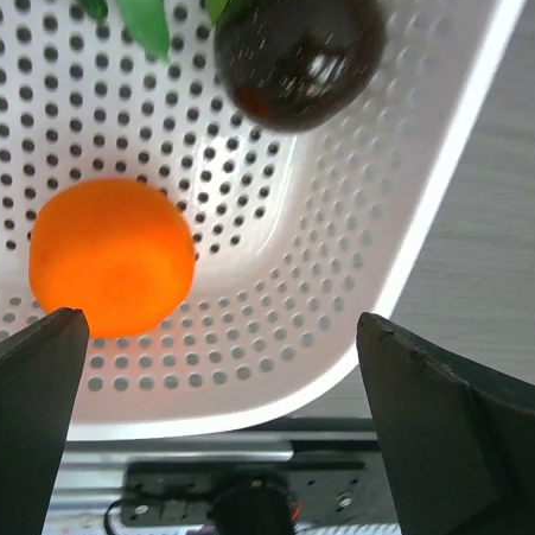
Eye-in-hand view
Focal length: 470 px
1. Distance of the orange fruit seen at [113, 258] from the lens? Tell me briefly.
Along the camera's viewing axis, the orange fruit seen at [113, 258] is 0.188 metres out.
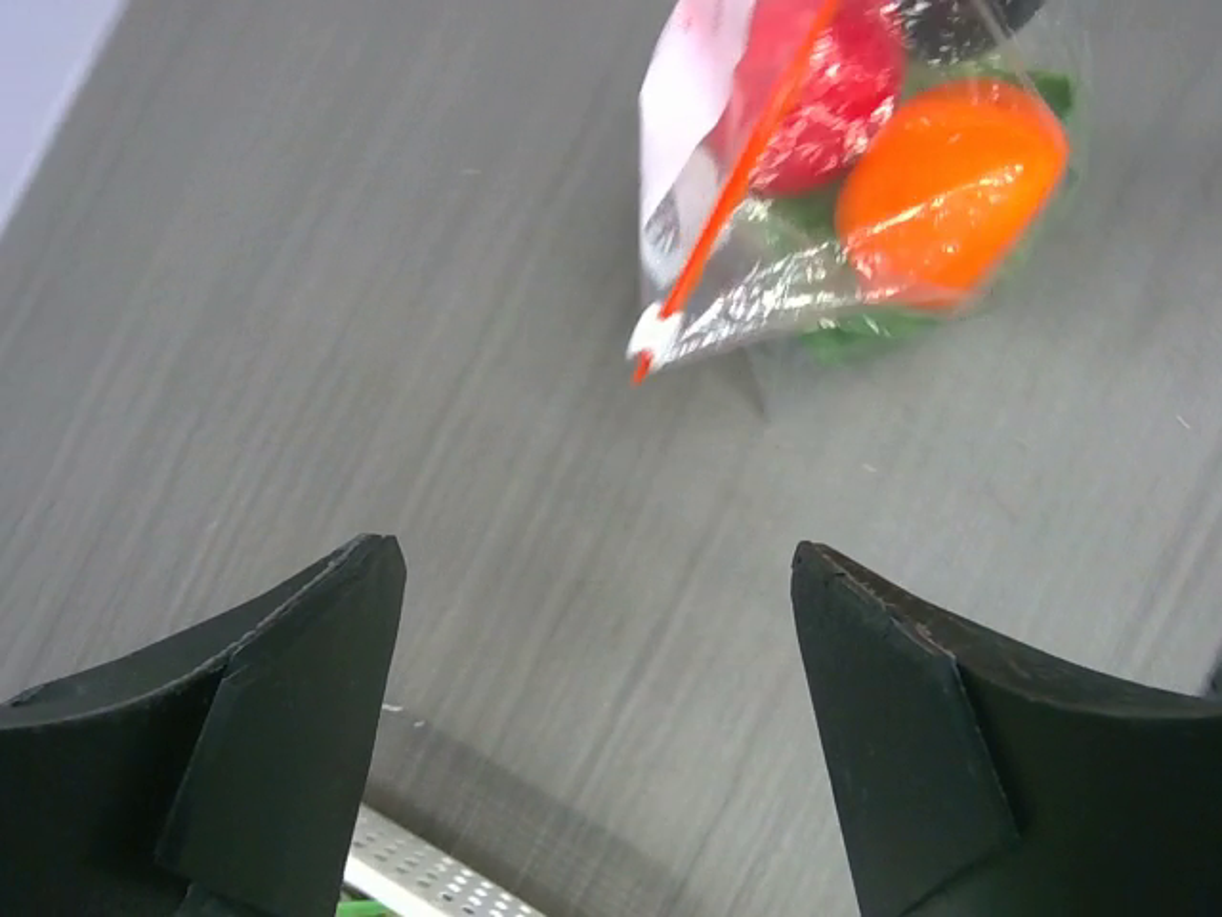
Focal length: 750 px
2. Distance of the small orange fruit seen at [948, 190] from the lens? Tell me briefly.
Along the camera's viewing axis, the small orange fruit seen at [948, 190] is 0.221 metres out.
